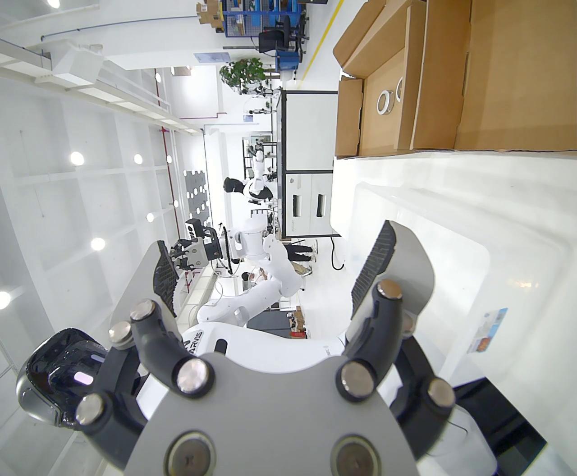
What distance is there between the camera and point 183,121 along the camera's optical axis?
6018 millimetres

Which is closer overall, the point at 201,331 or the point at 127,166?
the point at 201,331

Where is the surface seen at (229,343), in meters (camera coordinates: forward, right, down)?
(0.462, -0.100, 0.238)

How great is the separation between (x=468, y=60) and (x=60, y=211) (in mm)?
4860

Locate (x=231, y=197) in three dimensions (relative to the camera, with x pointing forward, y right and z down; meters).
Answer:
(6.326, -1.310, -1.000)

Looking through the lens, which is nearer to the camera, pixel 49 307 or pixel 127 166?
pixel 49 307

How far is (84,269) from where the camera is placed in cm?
380.3

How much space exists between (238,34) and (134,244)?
4.697m

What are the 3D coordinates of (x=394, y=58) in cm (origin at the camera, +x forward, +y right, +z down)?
(43.1, 25.4, -37.2)

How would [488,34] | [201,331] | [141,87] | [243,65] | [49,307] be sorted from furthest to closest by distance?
[141,87] → [243,65] → [49,307] → [201,331] → [488,34]

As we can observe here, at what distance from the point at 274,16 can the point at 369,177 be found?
173.80 inches

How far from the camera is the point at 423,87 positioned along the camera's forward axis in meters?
0.273

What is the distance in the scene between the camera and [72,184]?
3.590m

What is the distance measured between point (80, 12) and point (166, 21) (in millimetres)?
1266

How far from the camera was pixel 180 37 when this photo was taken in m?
3.285

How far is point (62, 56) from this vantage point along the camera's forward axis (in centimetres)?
275.2

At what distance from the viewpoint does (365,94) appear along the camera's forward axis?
1.849 feet

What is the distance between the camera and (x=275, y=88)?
485.6 cm

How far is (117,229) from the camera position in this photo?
4.551 m

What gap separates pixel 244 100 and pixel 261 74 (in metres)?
1.886

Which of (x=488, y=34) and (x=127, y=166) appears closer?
(x=488, y=34)

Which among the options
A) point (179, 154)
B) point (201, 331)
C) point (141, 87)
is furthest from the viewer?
point (179, 154)

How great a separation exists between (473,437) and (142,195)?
246.37 inches
